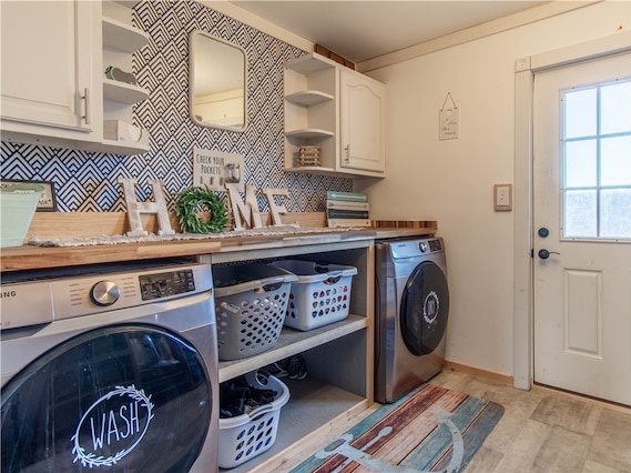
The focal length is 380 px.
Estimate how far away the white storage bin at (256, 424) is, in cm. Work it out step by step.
Edges: (256, 371), (224, 469)
Physical size ≈ 41.5 cm
Size in the image = √((256 - 224)² + (469 - 371)²) = 103 px
Distance from the camera = focal length × physical size / size in the image = 380 × 41.5 / 103 = 153.1 cm
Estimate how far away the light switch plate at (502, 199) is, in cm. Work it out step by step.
Edges: (502, 183), (502, 211)
Physical size ≈ 17.1 cm
Size in the image = 211 - 183 = 28 px
Distance from the camera = focal length × physical size / size in the image = 380 × 17.1 / 28 = 232.1 cm
